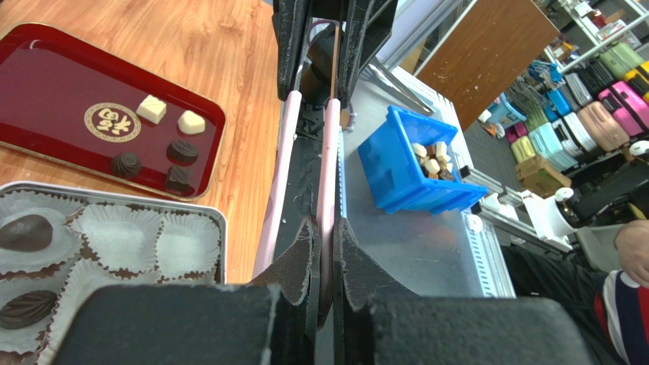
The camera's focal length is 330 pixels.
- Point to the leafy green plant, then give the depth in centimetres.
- not visible
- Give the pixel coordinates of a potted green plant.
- no potted green plant in this image
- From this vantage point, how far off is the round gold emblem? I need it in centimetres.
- roughly 38 cm
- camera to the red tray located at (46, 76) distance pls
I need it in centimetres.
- roughly 36 cm
